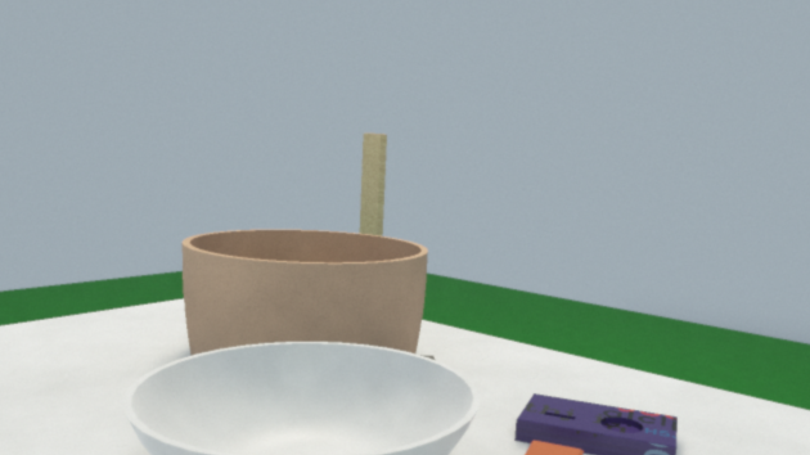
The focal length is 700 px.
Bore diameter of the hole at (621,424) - 0.022 metres
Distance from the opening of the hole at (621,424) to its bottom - 0.004 metres
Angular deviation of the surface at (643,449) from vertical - 1°
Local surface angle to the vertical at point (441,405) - 31°
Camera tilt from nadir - 84°
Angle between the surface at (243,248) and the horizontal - 89°
